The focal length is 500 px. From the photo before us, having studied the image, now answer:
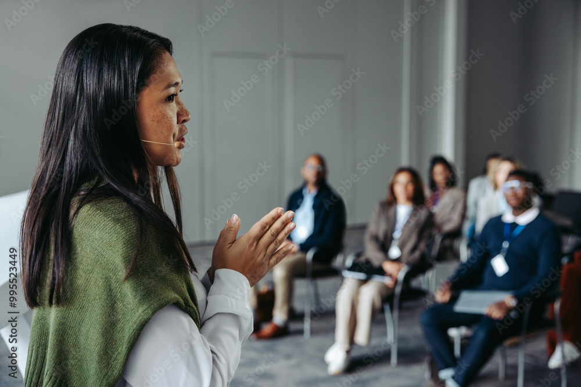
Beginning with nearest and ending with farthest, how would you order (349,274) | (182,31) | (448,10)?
(349,274) < (182,31) < (448,10)

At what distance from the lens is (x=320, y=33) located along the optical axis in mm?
7973

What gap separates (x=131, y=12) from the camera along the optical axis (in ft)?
22.0

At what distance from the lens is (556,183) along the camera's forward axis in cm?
1016

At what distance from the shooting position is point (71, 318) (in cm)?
84

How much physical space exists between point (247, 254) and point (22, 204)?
540mm

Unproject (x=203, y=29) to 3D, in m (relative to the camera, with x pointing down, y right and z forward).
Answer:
(-2.34, -1.23, 7.13)

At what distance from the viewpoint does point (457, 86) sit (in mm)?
8742

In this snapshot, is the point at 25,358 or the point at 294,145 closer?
the point at 25,358

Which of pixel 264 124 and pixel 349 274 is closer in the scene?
pixel 349 274

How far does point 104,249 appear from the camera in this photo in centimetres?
81

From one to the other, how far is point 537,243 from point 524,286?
286mm

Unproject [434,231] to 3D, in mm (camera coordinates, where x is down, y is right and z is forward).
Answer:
(386, 1475, 5125)

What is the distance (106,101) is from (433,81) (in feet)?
28.3

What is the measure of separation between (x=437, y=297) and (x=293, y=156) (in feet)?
16.4

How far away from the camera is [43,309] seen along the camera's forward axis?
89cm

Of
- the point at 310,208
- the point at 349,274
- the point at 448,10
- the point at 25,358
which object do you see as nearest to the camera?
the point at 25,358

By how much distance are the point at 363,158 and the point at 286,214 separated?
7.64 meters

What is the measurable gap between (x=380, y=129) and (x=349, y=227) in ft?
5.75

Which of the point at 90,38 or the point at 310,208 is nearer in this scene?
the point at 90,38

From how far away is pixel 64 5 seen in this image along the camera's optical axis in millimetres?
6395

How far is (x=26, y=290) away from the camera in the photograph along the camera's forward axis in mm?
877

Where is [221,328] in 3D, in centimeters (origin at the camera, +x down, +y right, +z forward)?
(25, -13, 93)
